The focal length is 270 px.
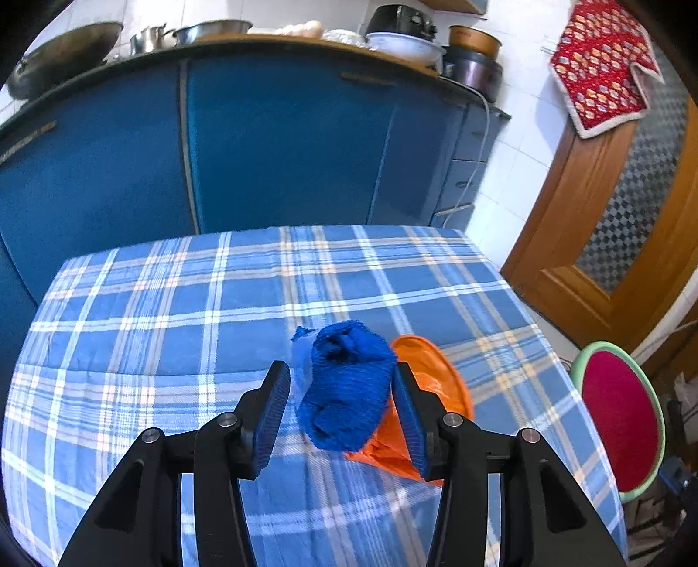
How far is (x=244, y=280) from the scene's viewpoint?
0.754 feet

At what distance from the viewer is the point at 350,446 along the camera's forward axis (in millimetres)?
107

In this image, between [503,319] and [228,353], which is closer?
[228,353]

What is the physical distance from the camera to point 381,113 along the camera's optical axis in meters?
0.516

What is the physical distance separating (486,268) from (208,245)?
12.57 inches

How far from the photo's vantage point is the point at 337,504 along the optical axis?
0.386 ft

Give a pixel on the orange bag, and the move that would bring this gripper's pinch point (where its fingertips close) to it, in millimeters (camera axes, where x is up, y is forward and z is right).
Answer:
(446, 374), offset (-12, 23, 64)

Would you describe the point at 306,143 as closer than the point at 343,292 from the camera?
No

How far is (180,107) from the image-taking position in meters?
0.273

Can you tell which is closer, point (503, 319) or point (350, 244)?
point (503, 319)

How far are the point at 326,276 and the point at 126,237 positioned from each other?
37.7cm

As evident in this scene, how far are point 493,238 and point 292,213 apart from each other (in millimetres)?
1099

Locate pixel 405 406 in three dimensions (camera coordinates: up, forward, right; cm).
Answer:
(-4.0, 9.2, 2.3)

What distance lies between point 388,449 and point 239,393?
0.323 ft

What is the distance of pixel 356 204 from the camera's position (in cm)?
68.2

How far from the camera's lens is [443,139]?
2.362 ft

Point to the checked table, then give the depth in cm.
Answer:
(174, 314), 19.2 cm

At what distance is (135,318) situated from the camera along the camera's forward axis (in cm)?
18.2

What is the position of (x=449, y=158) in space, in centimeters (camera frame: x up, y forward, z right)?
(49.3, 81.0, 37.8)
